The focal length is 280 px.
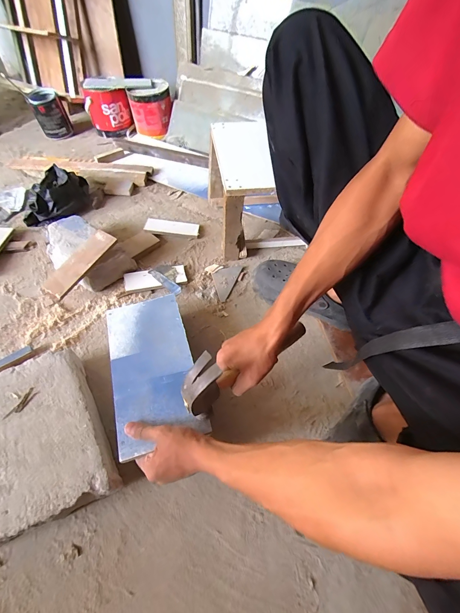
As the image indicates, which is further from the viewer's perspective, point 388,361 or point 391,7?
point 391,7

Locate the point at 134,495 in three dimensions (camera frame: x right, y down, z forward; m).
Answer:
(-0.149, 0.295, 0.437)

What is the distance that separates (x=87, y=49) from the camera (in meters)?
1.02

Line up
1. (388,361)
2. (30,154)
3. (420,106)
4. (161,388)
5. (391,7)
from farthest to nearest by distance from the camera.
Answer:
(30,154)
(391,7)
(161,388)
(388,361)
(420,106)

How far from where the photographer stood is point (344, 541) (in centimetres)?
19.5

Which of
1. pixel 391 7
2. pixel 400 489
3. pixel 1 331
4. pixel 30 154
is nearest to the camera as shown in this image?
pixel 400 489

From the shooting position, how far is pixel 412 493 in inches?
6.87

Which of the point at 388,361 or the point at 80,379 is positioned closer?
the point at 388,361

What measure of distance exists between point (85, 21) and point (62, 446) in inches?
52.40

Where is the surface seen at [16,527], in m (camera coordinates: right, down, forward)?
(-0.271, 0.280, 0.354)

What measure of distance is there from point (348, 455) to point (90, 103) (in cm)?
126.4

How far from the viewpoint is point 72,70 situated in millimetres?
1034

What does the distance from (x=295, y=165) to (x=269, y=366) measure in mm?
293

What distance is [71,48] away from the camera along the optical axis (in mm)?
967

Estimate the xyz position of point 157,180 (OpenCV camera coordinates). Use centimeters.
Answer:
(-24.1, -42.1, 92.8)

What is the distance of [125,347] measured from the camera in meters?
0.50

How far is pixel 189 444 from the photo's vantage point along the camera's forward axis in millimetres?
377

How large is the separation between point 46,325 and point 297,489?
1.897 feet

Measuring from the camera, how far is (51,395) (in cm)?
44.7

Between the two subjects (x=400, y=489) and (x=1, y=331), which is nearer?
(x=400, y=489)

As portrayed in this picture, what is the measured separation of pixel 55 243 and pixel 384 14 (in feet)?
3.36

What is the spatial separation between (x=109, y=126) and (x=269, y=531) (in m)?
1.30

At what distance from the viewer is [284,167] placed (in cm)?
44.1
